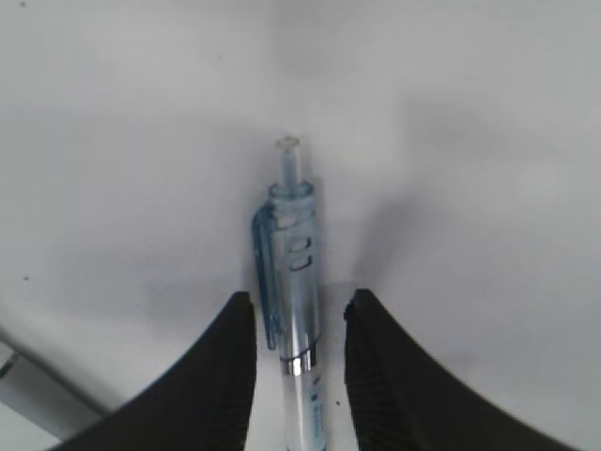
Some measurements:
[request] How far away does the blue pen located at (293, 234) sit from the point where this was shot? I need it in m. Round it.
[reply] 0.11
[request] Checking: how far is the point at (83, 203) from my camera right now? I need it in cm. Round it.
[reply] 11
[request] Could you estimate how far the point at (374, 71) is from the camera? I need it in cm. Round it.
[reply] 10
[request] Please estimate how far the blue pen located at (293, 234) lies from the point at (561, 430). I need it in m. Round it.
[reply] 0.11
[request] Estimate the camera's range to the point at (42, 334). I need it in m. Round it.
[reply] 0.13
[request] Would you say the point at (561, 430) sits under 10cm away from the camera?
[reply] no
